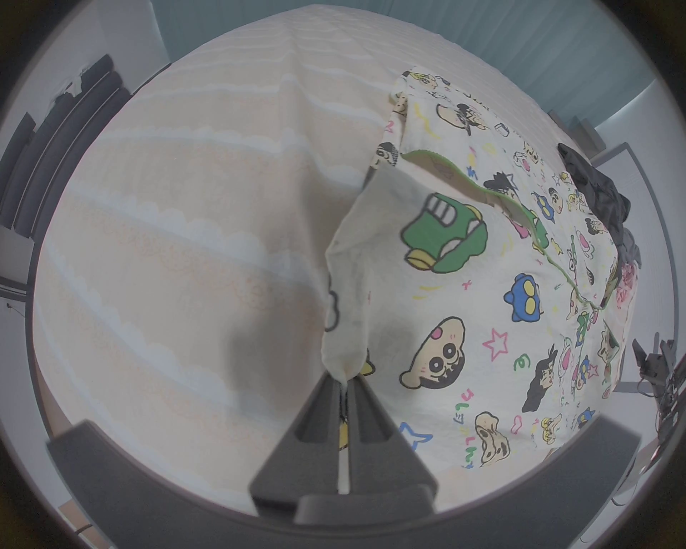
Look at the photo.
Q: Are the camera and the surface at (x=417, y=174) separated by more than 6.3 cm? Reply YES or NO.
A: YES
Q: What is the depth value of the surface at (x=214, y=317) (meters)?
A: around 0.081 m
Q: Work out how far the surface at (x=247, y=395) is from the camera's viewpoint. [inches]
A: around 3.0 in
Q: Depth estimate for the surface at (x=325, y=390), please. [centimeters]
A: around 7.0 cm
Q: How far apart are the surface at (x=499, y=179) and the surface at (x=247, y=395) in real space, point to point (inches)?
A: around 8.9 in
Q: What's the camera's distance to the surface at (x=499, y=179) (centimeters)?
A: around 11.2 cm
